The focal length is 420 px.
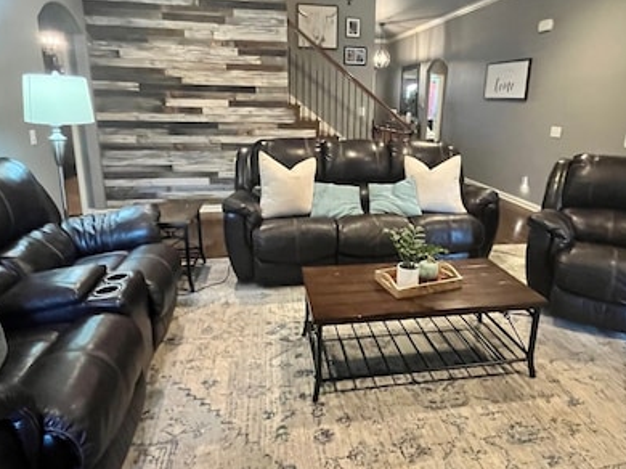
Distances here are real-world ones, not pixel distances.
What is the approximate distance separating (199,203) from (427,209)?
179 cm

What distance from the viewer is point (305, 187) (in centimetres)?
312

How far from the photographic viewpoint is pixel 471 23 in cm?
625

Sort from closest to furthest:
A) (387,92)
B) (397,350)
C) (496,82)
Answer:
(397,350) < (496,82) < (387,92)

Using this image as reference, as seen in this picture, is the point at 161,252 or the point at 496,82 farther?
the point at 496,82

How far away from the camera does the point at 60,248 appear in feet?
8.08

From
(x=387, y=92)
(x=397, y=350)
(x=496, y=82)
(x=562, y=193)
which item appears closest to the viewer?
(x=397, y=350)

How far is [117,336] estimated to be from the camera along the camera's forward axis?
1.68 m

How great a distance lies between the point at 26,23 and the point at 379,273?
3.41m

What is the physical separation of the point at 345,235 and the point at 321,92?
3133mm

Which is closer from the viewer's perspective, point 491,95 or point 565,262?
point 565,262

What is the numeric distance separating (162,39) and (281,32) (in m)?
1.31

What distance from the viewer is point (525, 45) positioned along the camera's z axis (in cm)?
503

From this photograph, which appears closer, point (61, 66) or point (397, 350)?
point (397, 350)

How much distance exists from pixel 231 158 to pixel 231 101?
667mm

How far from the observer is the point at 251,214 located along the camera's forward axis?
297 cm

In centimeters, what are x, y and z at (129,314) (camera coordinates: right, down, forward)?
(-78, 33, 188)

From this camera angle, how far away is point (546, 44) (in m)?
4.67

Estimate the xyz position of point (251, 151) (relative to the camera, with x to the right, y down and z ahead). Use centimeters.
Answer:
(-49, -69, 339)

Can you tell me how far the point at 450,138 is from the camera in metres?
7.36

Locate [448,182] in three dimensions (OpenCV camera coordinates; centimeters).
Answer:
(109, -43, 321)

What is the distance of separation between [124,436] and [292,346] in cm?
98

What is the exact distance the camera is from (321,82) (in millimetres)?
5395
